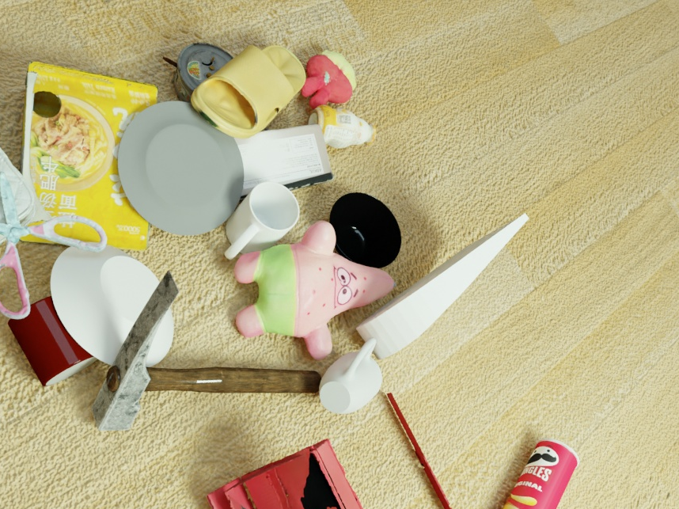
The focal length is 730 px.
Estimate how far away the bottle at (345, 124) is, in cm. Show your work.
Opposite edges: (309, 117), (372, 139)
Real span ≈ 10.7 cm
Apparent span = sqrt((372 - 309)^2 + (139 - 117)^2) = 67 px
Distance from the camera = focal length * real span / apparent span = 730 * 10.7 / 67 = 116.6 cm
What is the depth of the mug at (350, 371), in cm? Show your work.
Opposite edges: (375, 339), (326, 409)
Real span ≈ 11.4 cm
Apparent span = sqrt((375 - 326)^2 + (409 - 339)^2) = 85 px
Distance from the camera = focal length * real span / apparent span = 730 * 11.4 / 85 = 97.9 cm
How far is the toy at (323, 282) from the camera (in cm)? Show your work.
Opposite edges: (334, 230), (237, 331)
Real span ≈ 19.4 cm
Apparent span = sqrt((334 - 237)^2 + (331 - 230)^2) = 140 px
Distance from the camera = focal length * real span / apparent span = 730 * 19.4 / 140 = 101.2 cm
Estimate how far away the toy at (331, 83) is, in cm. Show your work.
Opposite edges: (325, 50), (325, 104)
Real span ≈ 8.9 cm
Apparent span = 104 - 50 = 54 px
Distance from the camera = focal length * real span / apparent span = 730 * 8.9 / 54 = 120.3 cm
